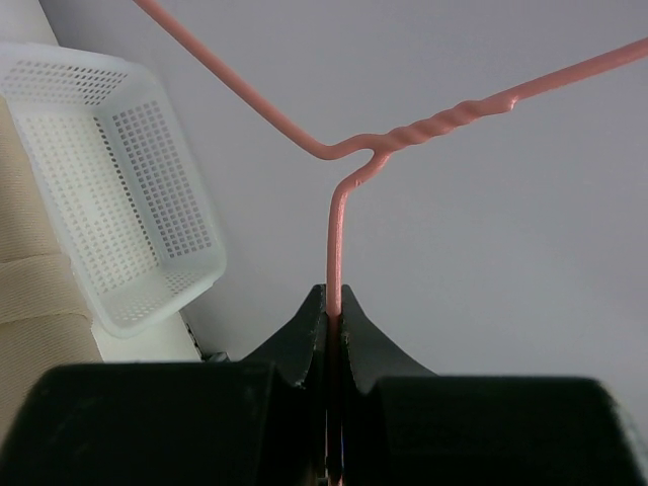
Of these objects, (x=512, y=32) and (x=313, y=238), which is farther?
(x=313, y=238)

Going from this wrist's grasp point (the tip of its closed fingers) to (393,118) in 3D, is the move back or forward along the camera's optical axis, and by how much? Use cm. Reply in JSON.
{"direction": "forward", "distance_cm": 39.8}

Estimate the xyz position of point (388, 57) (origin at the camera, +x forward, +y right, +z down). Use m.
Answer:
(0.524, 0.079, -0.248)

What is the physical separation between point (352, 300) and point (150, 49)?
2.114 ft

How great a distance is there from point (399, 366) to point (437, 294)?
0.558m

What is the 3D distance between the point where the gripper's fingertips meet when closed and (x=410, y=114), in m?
0.451

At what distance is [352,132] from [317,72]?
96 mm

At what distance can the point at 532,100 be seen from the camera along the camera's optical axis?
1.620 ft

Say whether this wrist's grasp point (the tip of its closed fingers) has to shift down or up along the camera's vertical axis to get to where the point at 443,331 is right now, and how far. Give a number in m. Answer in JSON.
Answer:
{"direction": "down", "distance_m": 0.121}

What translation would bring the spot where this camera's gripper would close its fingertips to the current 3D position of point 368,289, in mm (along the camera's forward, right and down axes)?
(491, 62, 54)

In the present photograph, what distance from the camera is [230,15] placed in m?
0.560

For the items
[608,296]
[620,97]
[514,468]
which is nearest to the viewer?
[514,468]

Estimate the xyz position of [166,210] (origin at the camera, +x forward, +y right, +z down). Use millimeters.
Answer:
(656, -271, -56)

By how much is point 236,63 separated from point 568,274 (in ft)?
1.863

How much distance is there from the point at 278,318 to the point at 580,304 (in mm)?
478

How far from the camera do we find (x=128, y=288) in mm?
596

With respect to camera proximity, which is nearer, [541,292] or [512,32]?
[512,32]

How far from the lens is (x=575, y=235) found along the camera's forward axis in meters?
0.533

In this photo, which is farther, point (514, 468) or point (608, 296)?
point (608, 296)

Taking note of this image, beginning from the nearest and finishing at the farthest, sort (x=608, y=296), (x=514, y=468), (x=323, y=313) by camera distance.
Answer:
(x=514, y=468) < (x=323, y=313) < (x=608, y=296)

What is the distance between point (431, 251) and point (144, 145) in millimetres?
484

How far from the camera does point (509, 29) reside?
0.476m

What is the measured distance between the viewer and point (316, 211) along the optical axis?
0.625 meters

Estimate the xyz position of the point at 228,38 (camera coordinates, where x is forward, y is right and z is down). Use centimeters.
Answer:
(57.2, -14.7, -29.8)

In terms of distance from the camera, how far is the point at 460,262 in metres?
0.588

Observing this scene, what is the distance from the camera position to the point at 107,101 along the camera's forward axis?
60.5cm

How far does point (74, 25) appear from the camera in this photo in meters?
0.626
